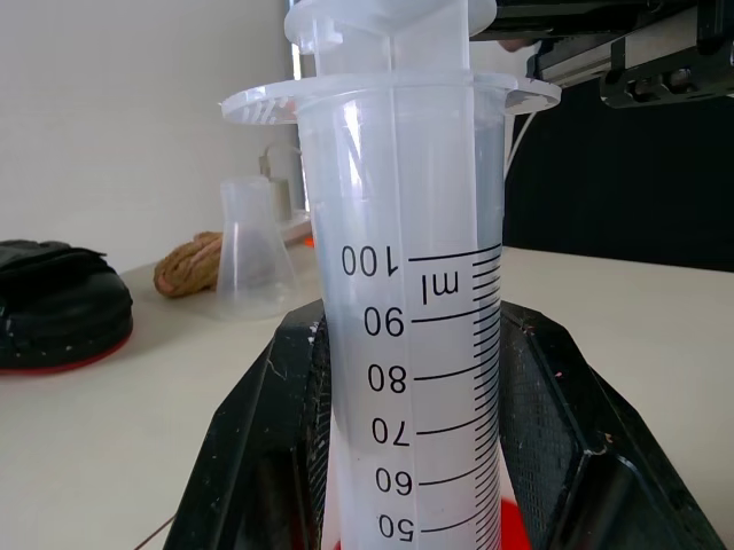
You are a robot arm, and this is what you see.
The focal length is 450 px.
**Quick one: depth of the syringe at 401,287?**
About 7.6 centimetres

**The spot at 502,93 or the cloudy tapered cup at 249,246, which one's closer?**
The spot at 502,93

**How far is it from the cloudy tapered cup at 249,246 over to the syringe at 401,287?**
About 38.2 centimetres

